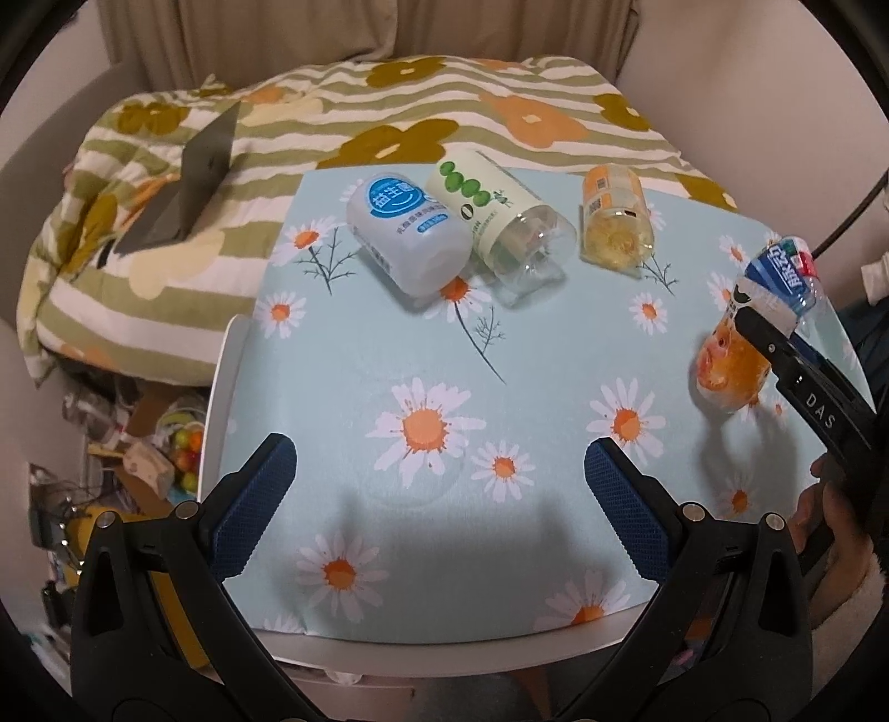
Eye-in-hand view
> Tell me how wide the white bottle located at (415, 239) is.
5.4 centimeters
> What is the distance between the camera and the white bottle located at (415, 239)?
19.4 centimeters
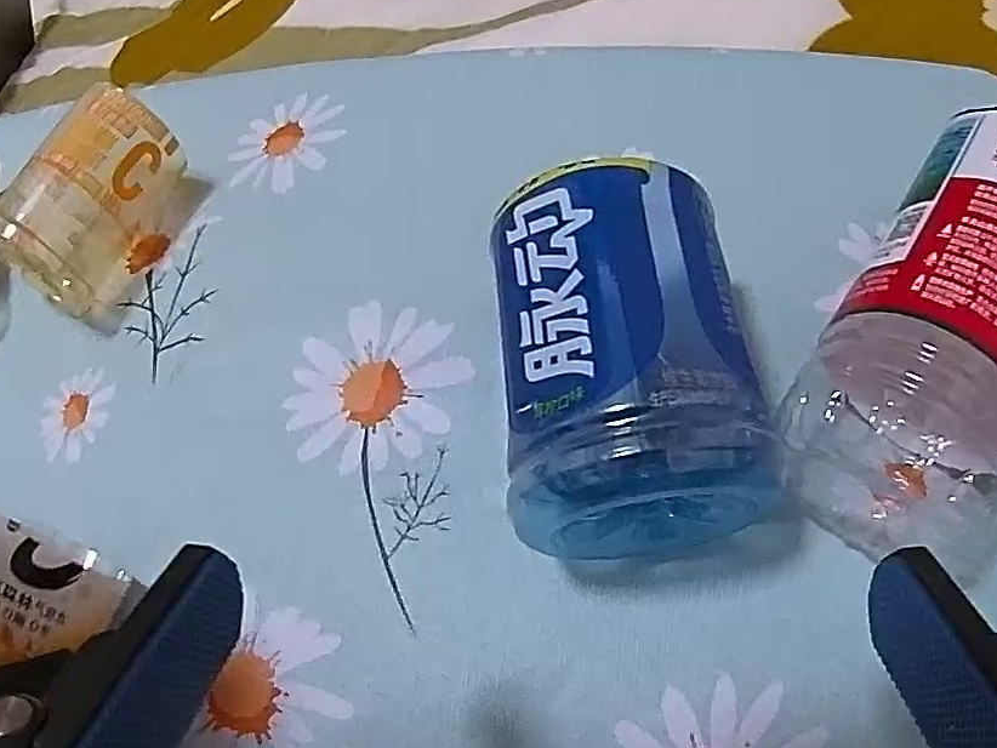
> Tell me how wide the blue label located at (611, 280) is.
5.6 centimeters
> What is the distance between the camera and the blue label located at (611, 280)?
16.6 centimeters
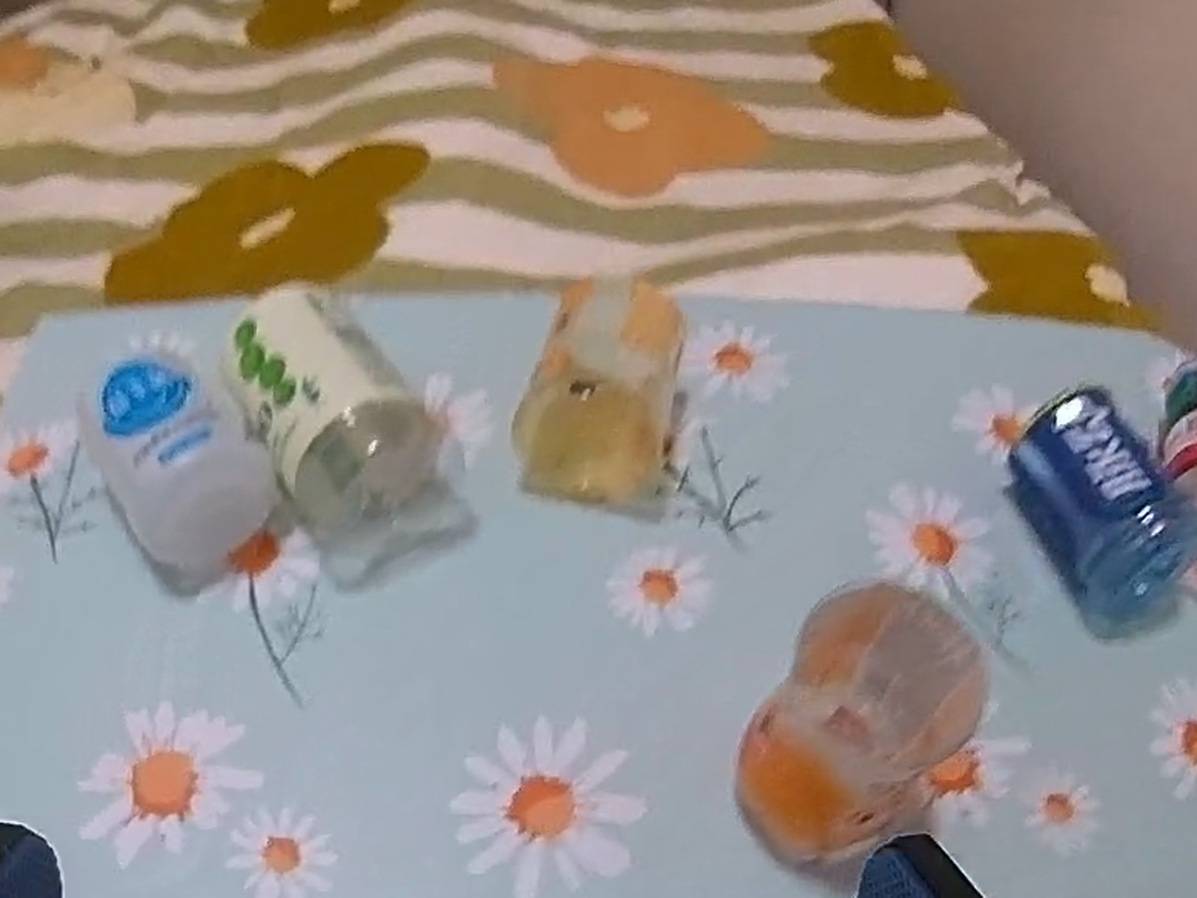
> What is the distance between the camera and the white bottle located at (192, 486)?
34.0 centimeters
